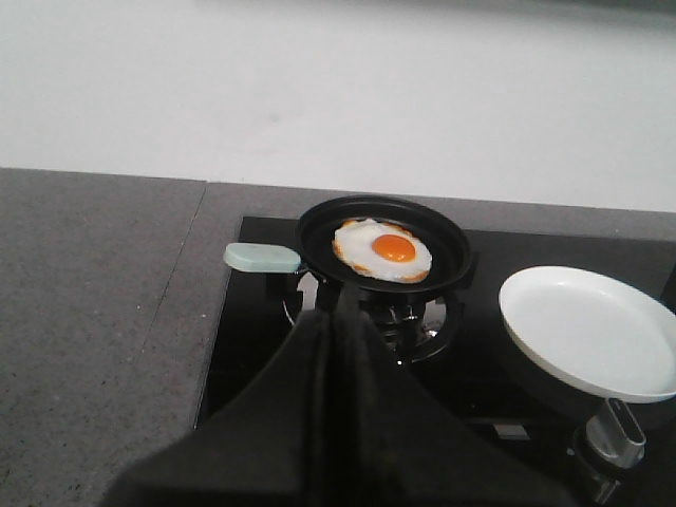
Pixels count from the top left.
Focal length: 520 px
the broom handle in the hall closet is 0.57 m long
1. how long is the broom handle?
0.57 m
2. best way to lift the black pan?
Grip it by the handle and keep it level so the food doesn't slide out.
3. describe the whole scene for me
A black pan with a pale green handle sits on a black stove, holding a fried egg. To its right is an empty round white dish or pan. The counter is speckled grey and the wall behind is plain white.
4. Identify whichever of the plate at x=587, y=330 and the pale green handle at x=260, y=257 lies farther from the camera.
the plate
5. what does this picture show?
A fried egg in a dark pan on a stovetop, with a round white piece of cookware beside it.
